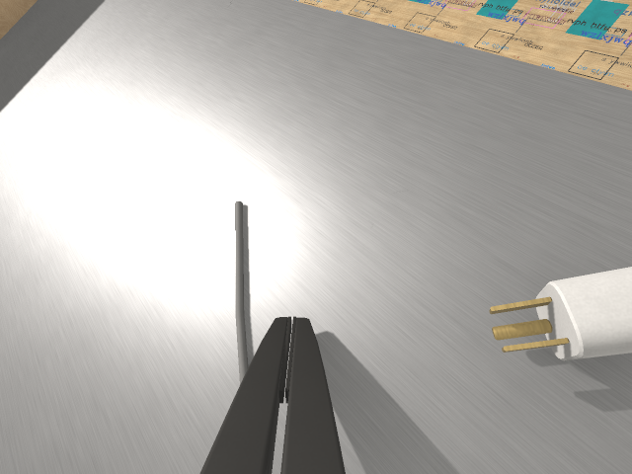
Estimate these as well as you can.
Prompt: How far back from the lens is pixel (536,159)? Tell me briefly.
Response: About 0.149 m.

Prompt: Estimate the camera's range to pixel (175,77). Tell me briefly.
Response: Estimated at 0.294 m.

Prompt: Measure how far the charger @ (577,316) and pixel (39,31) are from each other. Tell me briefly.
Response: It comes to 0.700 m.

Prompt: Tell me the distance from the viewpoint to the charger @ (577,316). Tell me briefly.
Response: Looks like 0.093 m.

